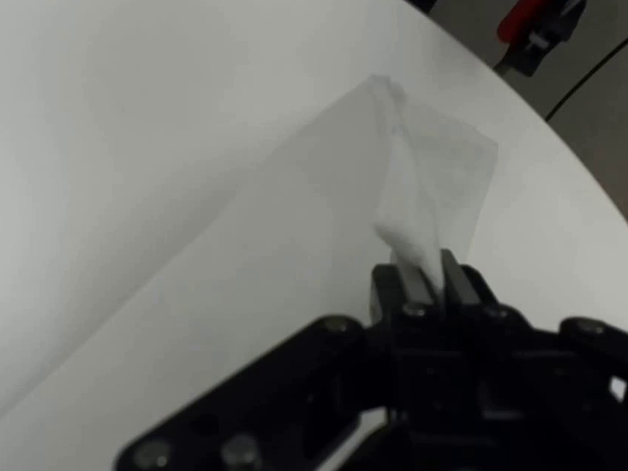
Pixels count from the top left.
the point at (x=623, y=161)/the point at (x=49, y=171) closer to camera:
the point at (x=49, y=171)
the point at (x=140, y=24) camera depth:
28.7 cm
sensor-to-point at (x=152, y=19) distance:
28.9 cm
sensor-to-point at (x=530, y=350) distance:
10.9 cm
